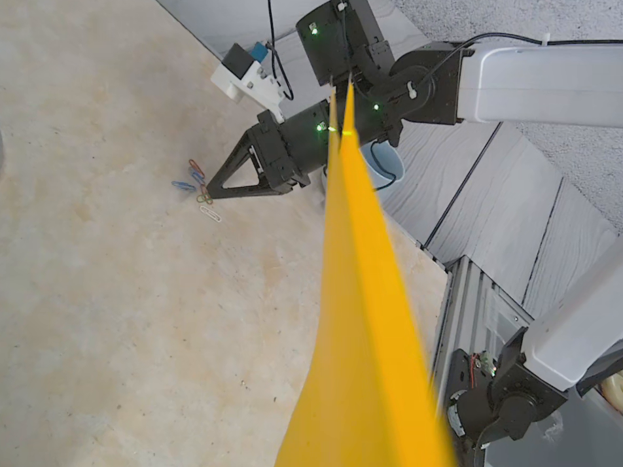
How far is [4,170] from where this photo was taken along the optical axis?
40.9 cm

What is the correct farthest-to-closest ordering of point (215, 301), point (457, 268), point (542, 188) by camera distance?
point (457, 268) > point (542, 188) > point (215, 301)

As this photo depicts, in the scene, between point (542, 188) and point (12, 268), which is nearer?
point (12, 268)

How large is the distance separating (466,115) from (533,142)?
393 millimetres

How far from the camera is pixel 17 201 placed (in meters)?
0.40

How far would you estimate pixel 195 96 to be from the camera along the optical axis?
0.62 m

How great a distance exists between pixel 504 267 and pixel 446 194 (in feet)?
0.56

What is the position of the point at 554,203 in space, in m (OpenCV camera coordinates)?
(0.409, -0.047, 0.737)

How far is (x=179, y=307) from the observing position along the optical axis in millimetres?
431

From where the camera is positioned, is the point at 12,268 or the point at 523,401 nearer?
the point at 12,268

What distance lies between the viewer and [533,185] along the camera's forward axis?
2.421 ft

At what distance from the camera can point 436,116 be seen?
38.0 cm

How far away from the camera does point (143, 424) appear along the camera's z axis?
0.36m

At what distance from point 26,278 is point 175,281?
127 mm

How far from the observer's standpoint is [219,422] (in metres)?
0.39

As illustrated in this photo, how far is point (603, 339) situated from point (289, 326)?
0.31m

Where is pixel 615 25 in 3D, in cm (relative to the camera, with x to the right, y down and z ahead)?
(38.6, -24.7, 56.3)

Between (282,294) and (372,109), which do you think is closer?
(372,109)

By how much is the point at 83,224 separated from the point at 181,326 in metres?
0.13

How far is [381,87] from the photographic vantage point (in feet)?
1.25

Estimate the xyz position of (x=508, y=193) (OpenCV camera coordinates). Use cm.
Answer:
(34.1, -6.2, 75.9)

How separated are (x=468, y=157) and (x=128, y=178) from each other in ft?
1.80

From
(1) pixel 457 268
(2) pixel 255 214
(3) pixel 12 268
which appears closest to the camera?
(3) pixel 12 268
